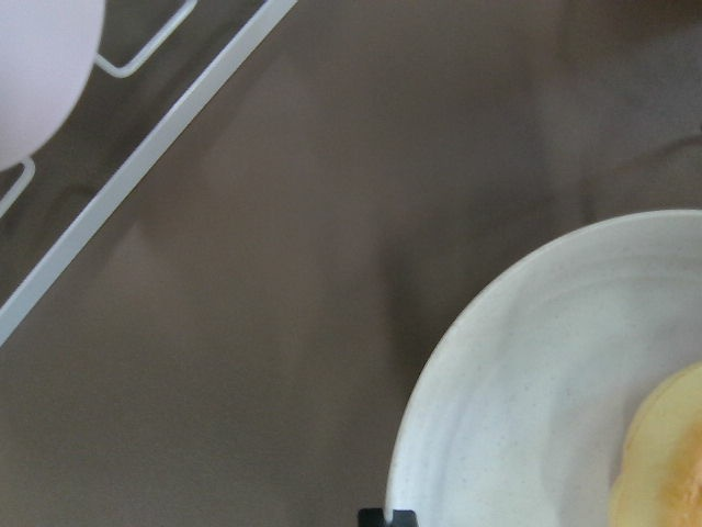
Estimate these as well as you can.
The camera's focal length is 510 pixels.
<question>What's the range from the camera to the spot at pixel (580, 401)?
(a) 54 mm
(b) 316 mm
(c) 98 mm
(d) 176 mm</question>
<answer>(d)</answer>
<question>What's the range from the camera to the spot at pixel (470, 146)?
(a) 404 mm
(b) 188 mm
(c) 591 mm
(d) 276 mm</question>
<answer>(b)</answer>
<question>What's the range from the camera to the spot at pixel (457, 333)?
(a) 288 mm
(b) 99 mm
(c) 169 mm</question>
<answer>(c)</answer>
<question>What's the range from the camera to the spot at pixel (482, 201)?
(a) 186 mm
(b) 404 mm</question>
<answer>(a)</answer>
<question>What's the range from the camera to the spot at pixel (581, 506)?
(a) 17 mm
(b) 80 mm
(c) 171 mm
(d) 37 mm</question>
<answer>(c)</answer>
